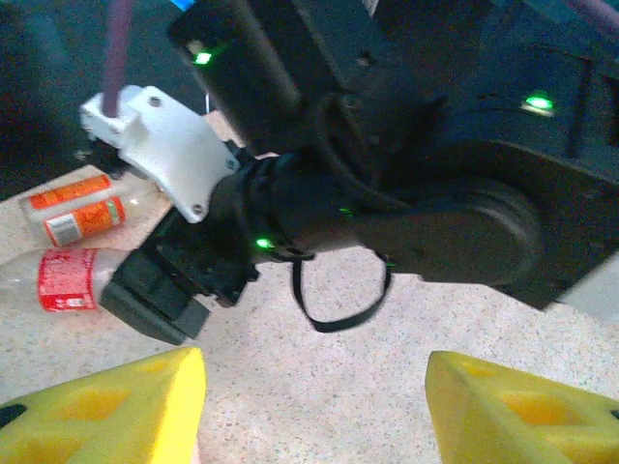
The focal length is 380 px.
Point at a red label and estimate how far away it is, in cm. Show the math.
Pixel: (65, 270)
Edges: (67, 249), (67, 310)
Span in pixels = 310 - 249 = 61 px
Real span ≈ 5.8 cm
Depth = focal length * real span / span in pixels = 380 * 5.8 / 61 = 36.1 cm
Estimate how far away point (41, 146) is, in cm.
41.7
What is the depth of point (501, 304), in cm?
50.6
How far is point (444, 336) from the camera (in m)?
0.463
